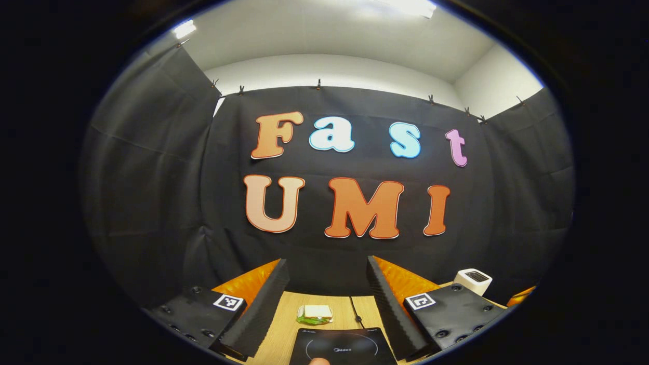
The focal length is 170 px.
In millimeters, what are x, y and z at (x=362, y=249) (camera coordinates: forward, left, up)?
(704, -178, -355)

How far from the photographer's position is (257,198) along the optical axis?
0.777 metres

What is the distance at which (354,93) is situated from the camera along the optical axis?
2.901 ft

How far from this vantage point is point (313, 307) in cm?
49.6

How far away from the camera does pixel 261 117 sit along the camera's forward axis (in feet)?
2.878

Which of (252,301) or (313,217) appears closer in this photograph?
(252,301)

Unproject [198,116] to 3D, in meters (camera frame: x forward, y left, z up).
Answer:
(0.741, 0.791, 0.482)

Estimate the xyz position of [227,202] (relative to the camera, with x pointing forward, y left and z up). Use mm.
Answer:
(787, 528, -123)

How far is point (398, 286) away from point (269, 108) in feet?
3.577

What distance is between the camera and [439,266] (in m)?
0.616

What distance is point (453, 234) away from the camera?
2.077 feet

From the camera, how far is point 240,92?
0.981 m

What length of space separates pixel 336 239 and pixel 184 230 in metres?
0.734

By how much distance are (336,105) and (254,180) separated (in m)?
0.655

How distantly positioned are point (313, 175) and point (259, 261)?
591mm

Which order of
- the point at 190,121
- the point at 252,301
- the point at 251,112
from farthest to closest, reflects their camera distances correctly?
the point at 251,112, the point at 190,121, the point at 252,301

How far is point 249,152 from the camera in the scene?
0.838 meters

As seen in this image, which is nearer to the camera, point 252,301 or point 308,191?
point 252,301

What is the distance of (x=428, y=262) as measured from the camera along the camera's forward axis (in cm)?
64.0

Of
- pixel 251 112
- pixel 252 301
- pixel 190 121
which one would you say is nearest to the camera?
pixel 252 301

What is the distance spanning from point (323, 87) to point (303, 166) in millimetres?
629

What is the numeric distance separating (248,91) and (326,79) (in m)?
0.600

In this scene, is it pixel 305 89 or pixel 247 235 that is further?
pixel 305 89
